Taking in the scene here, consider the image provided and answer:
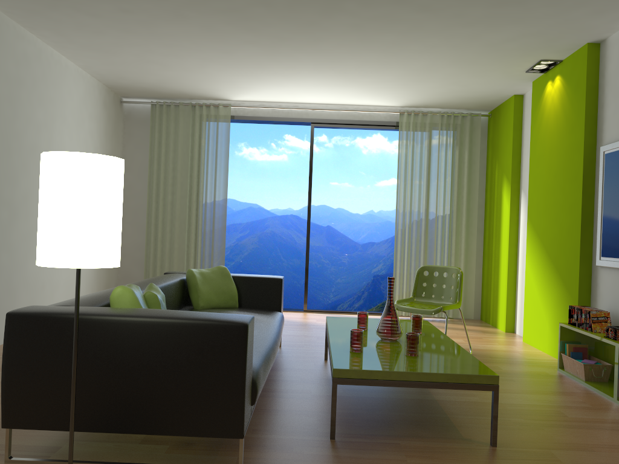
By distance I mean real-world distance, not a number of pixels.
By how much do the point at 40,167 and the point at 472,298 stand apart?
573 centimetres

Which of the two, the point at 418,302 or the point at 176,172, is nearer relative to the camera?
the point at 418,302

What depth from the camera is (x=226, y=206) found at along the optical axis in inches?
264

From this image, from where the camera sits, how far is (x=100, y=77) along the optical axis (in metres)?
5.91

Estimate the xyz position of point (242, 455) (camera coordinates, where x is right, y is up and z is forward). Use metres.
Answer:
(-0.28, -0.92, 2.21)

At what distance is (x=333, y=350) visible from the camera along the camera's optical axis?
9.90ft

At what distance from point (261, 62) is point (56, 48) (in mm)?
1904

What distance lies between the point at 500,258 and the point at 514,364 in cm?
203

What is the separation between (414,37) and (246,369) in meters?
3.24

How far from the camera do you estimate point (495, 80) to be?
5427mm

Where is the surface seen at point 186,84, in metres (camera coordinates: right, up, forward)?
(-1.39, 1.67, 6.07)

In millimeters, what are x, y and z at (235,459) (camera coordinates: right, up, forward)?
(-323, -993, 2339)

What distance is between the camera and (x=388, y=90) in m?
5.99

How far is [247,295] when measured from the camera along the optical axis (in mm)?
4512

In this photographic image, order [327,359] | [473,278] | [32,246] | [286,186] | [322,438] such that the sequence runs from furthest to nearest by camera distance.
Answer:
[286,186], [473,278], [32,246], [327,359], [322,438]

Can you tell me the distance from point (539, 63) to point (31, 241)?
482 centimetres

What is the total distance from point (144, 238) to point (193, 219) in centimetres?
72

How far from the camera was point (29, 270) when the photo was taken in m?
4.74

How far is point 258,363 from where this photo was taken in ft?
8.76

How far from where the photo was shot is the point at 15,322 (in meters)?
2.21

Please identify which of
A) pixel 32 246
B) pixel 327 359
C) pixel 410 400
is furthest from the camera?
pixel 32 246

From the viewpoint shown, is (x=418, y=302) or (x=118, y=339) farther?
(x=418, y=302)
